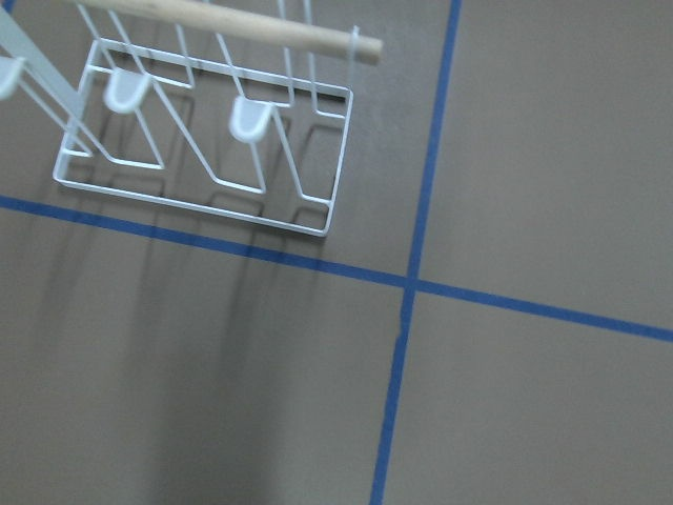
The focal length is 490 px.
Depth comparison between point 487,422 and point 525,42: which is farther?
Point 525,42
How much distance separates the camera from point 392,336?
403 mm
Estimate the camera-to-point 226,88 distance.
432 mm
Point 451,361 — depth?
402 mm
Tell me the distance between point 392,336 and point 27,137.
354 mm
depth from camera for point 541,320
412 mm
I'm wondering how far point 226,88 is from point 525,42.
283 mm
